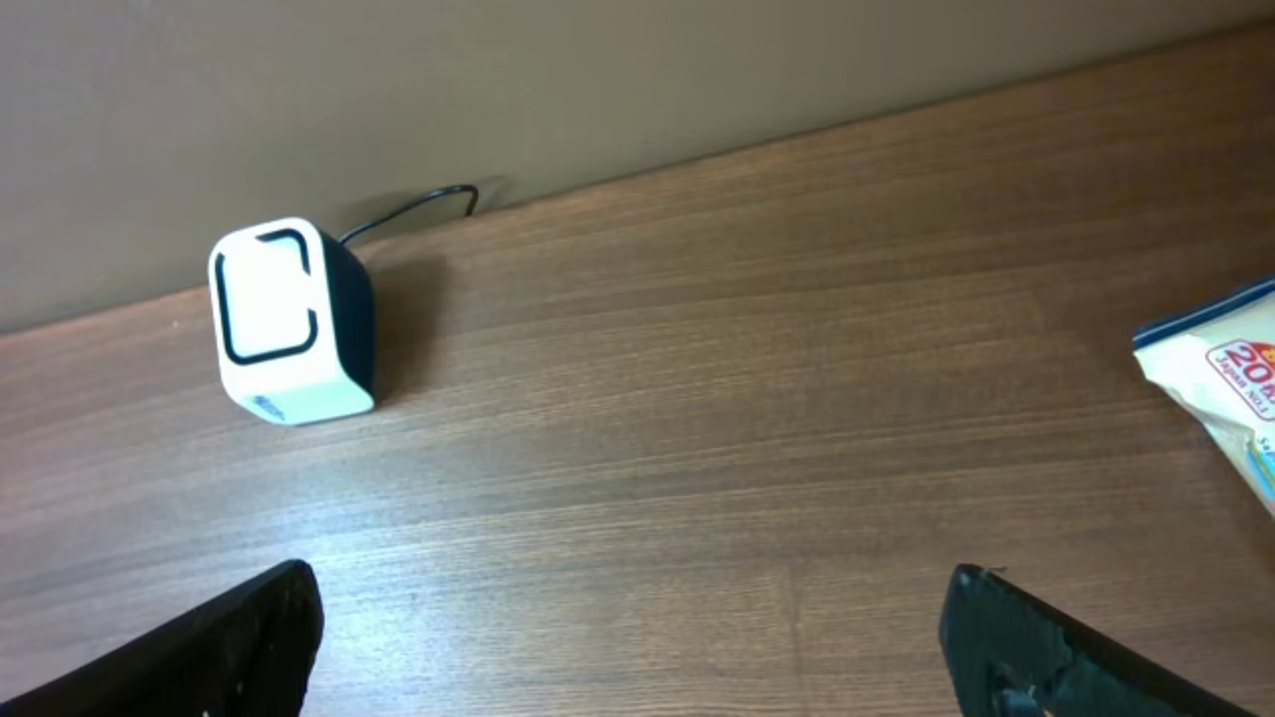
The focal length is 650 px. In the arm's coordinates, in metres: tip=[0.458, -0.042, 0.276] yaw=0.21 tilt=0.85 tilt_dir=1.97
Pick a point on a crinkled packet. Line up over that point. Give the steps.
Crinkled packet: at (1202, 351)
Where the gripper would land: (743, 620)
Offset right in the picture ≈ 0.234 m
Offset up in the picture ≈ 0.122 m
Picture right, in the arm's axes = (cos(yaw), sin(yaw)) = (cos(0.21), sin(0.21)) = (0.978, 0.208)
Picture up, in the arm's axes = (-sin(yaw), cos(yaw)) = (-0.208, 0.978)
Move = offset right × picture right + offset up × picture up = 0.234 × (0.978, 0.208) + 0.122 × (-0.208, 0.978) = (0.203, 0.168) m
Goal = tip + move = (0.458, -0.042) + (0.203, 0.168) = (0.661, 0.126) m
Distance to move = √(0.203² + 0.168²) = 0.264 m
Lined up to begin with (within 0.02 m)? 0.264 ≥ 0.02, so no
